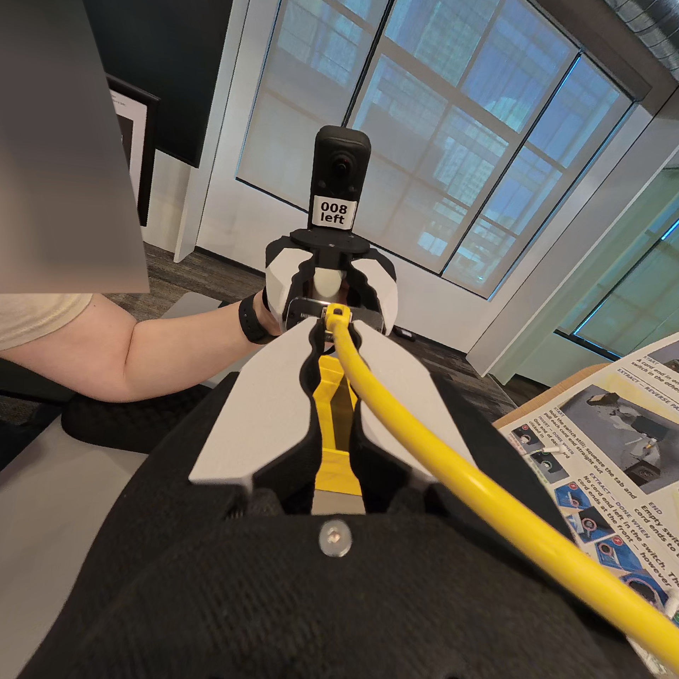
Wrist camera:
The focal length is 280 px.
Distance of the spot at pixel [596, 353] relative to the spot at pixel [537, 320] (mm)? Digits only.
1445
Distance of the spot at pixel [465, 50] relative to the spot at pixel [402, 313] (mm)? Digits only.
2262
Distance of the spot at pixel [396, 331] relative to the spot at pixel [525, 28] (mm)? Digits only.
2673
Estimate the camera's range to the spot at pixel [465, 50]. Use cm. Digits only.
226
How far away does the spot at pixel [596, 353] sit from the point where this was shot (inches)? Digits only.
151
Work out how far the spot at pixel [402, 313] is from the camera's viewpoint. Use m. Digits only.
3.30
